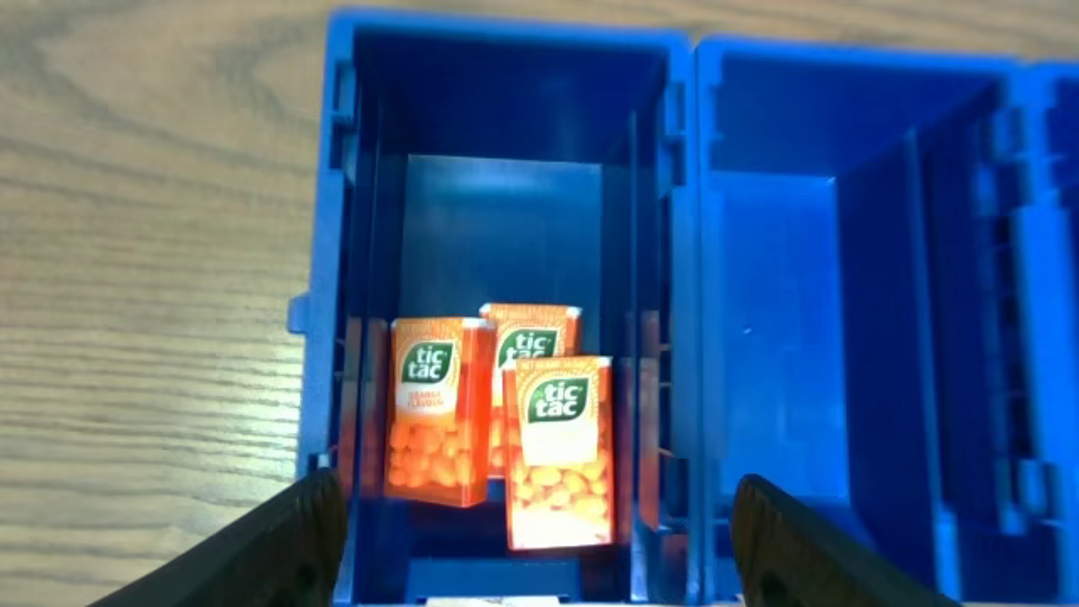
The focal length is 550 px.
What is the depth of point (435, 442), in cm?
17.5
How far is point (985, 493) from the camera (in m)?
0.155
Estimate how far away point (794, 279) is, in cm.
22.7
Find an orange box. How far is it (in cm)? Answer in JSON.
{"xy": [444, 346], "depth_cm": 17.7}
